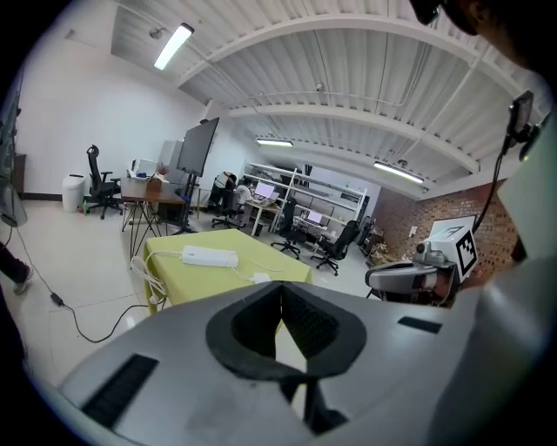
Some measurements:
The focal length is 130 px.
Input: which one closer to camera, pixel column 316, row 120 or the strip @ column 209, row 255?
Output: strip @ column 209, row 255
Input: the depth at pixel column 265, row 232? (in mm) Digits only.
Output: 3506
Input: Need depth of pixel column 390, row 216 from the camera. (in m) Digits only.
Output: 4.469
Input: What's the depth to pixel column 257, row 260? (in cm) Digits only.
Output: 63.1
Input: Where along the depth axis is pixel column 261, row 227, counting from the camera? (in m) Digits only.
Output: 3.065
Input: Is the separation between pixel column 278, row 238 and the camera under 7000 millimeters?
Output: Yes.
